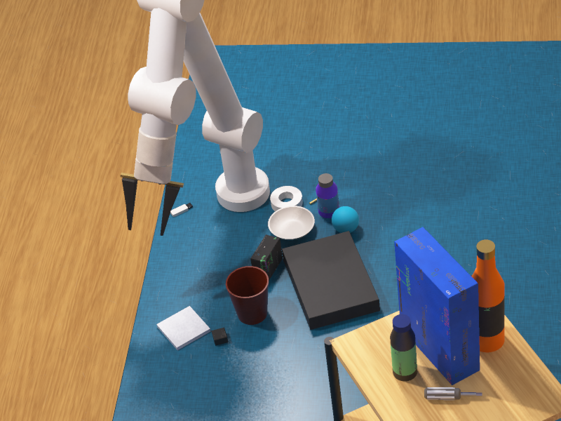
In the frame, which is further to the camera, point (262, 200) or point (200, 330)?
point (262, 200)

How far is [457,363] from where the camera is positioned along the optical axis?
2651mm

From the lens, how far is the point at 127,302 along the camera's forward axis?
406.8 centimetres

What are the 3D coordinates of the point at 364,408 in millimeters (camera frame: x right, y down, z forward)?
(155, 366, 2939)

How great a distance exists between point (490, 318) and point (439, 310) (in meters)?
0.123

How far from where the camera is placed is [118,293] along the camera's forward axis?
409.2 cm

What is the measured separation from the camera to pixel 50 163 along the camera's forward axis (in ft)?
14.692

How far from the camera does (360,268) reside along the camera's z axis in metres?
3.168

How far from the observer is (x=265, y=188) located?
3.363 meters

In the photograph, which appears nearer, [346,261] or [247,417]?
[247,417]

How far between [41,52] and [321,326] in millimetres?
2042

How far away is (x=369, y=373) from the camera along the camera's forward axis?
271.8 centimetres

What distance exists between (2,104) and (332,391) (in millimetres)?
2135

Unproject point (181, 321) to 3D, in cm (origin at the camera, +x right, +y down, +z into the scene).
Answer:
(-19.7, 22.0, 314.9)

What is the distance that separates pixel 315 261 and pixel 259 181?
0.890 feet

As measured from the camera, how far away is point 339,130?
351.9cm

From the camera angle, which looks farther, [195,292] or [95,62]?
[95,62]
